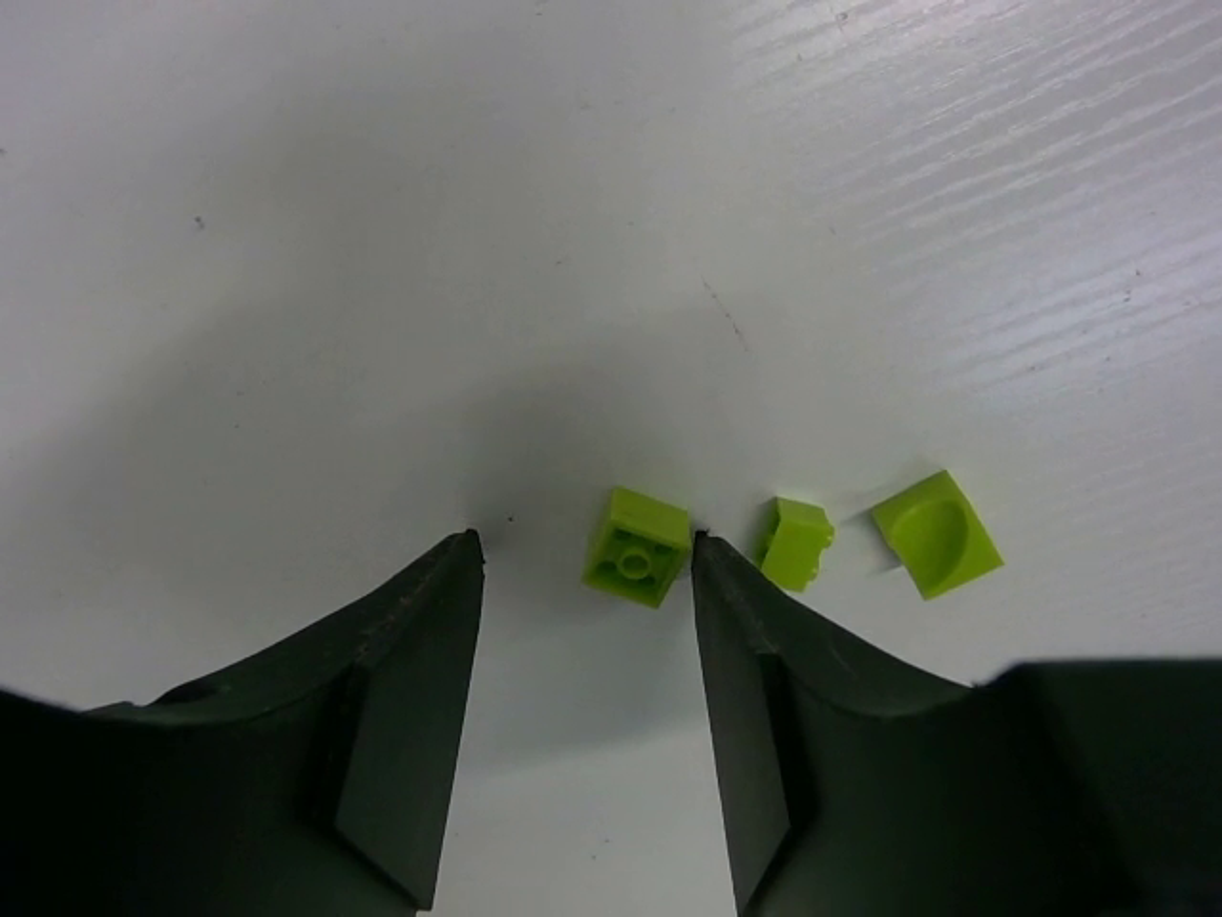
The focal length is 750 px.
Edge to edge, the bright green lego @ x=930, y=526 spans 15 mm.
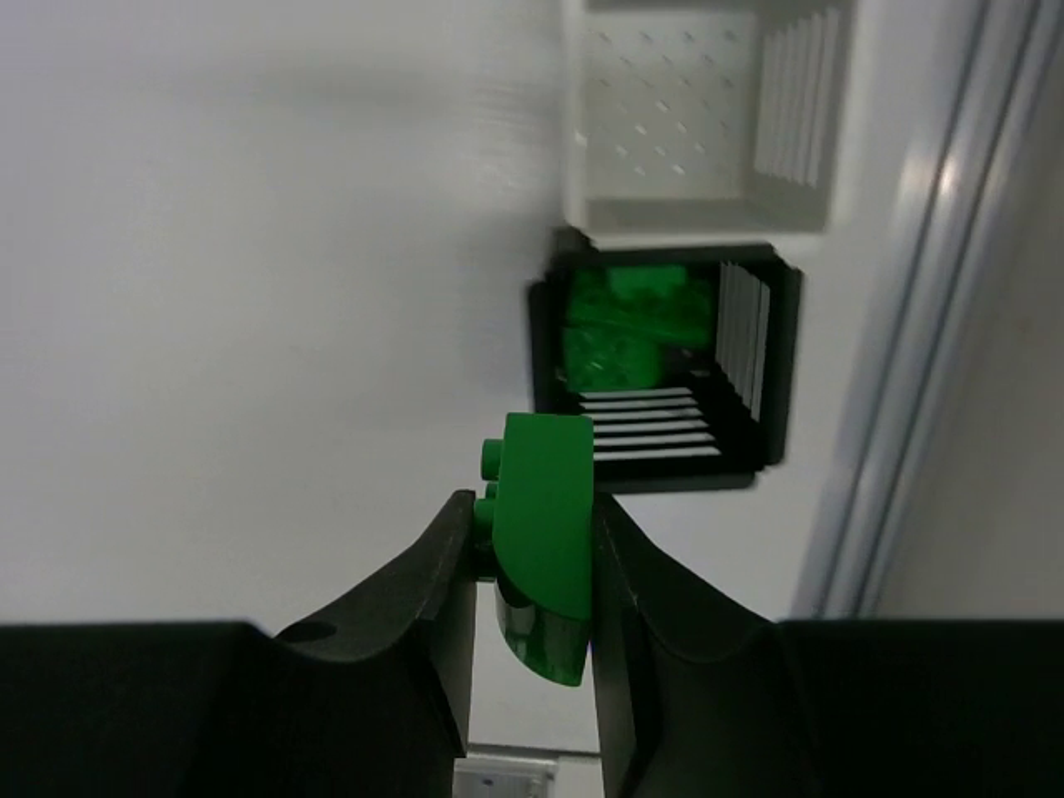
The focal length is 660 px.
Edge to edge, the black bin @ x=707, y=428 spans 85 mm.
